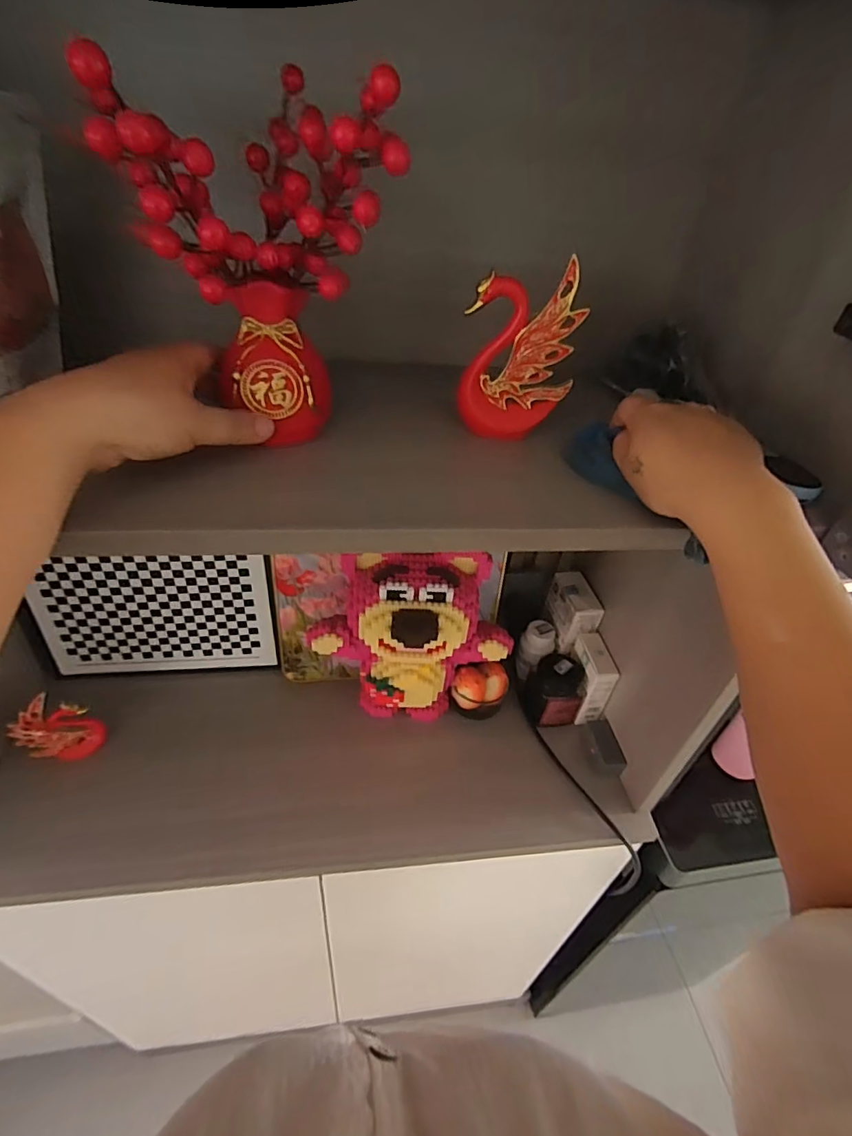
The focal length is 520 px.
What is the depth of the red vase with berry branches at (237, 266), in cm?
32.8
